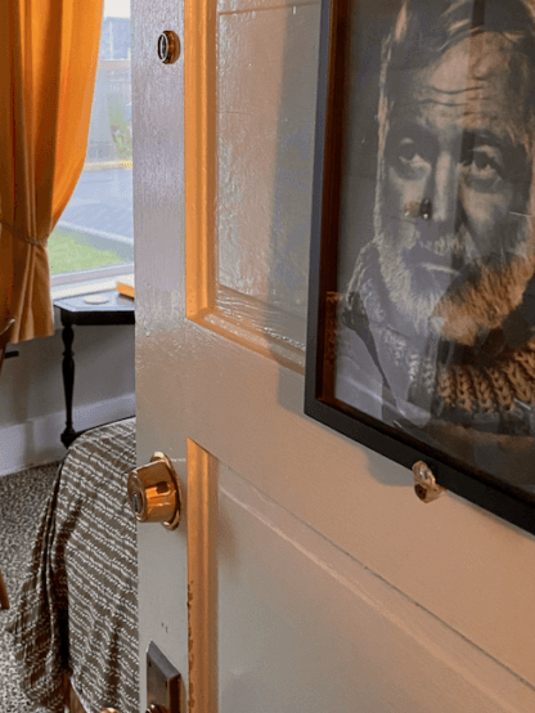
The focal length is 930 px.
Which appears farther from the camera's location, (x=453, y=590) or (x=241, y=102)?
(x=241, y=102)

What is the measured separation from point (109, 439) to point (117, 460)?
0.41 feet

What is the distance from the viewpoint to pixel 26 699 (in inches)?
98.8

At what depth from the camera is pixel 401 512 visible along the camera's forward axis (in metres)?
0.57

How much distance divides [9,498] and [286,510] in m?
3.07

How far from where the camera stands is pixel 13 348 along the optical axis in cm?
368

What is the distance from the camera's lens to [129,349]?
4.09 meters

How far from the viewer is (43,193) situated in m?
3.54

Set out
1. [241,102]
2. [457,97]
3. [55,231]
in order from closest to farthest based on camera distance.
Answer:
1. [457,97]
2. [241,102]
3. [55,231]

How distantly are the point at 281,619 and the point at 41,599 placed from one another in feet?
5.72

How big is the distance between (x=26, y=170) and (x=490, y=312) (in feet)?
10.5

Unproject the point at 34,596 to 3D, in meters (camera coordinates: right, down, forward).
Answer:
(-0.58, 0.59, 2.35)

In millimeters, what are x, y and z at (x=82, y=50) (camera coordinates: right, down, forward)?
(-725, -1202, 3530)

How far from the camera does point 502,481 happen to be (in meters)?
0.47

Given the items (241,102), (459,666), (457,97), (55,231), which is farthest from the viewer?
(55,231)

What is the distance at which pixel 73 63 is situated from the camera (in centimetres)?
353

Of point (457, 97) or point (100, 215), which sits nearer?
point (457, 97)

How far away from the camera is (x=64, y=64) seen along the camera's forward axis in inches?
137

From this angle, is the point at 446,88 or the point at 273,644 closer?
the point at 446,88

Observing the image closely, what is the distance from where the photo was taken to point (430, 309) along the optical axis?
50 centimetres

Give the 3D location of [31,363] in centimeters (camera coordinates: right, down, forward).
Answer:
(-97, 3, 379)

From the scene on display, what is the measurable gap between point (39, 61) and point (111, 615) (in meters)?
2.24

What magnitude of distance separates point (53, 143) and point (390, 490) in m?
3.20
